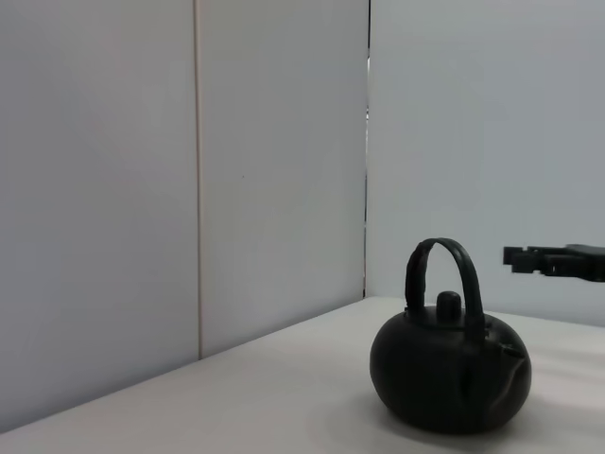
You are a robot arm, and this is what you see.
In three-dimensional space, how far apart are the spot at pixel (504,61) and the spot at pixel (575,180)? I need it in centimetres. The distance is about 19.4 cm.
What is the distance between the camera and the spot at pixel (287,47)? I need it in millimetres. The depth is 759 mm.
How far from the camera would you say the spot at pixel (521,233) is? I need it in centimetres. The camera is 83.8 cm from the spot at pixel (521,233).
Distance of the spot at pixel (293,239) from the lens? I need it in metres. Roughly 0.801 m.
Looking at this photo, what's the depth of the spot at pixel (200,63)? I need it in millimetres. Around 633 mm.
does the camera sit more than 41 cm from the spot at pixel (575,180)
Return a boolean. true
